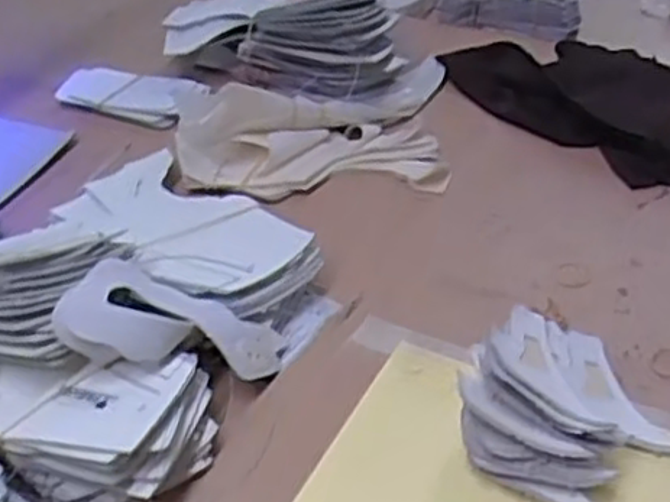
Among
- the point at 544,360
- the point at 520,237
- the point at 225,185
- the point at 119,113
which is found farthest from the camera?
the point at 119,113

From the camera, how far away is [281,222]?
0.57m

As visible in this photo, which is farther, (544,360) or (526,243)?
(526,243)

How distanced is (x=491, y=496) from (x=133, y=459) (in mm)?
177

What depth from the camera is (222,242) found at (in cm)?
56.6

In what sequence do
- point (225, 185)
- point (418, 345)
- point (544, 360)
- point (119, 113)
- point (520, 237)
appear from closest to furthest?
point (544, 360) < point (418, 345) < point (520, 237) < point (225, 185) < point (119, 113)

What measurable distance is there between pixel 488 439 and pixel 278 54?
36.1 centimetres

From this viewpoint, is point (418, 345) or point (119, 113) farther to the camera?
point (119, 113)

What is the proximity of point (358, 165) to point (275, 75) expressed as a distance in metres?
0.11

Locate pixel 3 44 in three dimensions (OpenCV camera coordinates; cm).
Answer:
(-31.7, -19.8, 87.8)

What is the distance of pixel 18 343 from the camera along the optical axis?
1.568 ft

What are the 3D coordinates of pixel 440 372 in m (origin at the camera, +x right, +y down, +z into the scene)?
(0.061, 0.070, 0.524)

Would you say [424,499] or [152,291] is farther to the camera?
[152,291]

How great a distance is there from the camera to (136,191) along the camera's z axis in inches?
25.25

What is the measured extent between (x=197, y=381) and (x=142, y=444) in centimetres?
6.0

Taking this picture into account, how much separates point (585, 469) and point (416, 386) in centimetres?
11.0

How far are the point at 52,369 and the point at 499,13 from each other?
0.53m

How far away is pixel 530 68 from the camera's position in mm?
699

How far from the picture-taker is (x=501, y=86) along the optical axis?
707mm

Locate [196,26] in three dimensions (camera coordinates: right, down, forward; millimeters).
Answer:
(-115, -186, 754)

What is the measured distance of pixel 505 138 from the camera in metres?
0.67

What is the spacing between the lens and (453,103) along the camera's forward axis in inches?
28.18

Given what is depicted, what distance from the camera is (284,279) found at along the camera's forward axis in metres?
0.55
